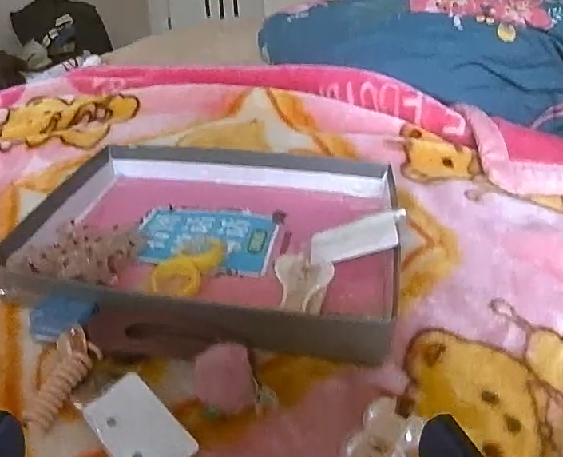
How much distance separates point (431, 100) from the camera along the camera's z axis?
0.61 m

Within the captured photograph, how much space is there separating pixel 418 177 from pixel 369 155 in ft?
0.21

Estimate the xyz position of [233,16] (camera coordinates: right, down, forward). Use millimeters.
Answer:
(-307, -1534, 3296)

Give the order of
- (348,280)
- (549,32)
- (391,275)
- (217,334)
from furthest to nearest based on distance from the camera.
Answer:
1. (549,32)
2. (348,280)
3. (391,275)
4. (217,334)

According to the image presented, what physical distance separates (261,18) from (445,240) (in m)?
1.50

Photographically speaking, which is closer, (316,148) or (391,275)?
(391,275)

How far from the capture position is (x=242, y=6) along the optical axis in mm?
3241

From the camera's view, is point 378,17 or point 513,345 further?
point 378,17

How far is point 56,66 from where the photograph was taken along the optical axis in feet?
5.86

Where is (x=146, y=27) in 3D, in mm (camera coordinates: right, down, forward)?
(-962, -1528, 3365)

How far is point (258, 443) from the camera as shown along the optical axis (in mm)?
249

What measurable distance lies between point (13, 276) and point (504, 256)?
1.316 ft

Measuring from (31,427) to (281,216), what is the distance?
11.24 inches

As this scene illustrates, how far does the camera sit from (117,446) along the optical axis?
0.760 feet

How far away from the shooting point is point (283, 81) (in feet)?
2.39

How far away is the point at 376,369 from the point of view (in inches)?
12.10

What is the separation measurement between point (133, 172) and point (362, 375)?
1.138ft

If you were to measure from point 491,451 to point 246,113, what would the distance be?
0.55 metres

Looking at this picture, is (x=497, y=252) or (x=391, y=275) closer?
(x=391, y=275)

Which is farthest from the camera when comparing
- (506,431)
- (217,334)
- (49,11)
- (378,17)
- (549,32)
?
(49,11)

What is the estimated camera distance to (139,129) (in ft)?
2.15

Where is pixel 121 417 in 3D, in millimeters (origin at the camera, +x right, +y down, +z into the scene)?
(-86, 103, 244)

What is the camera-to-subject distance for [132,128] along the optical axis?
661 millimetres
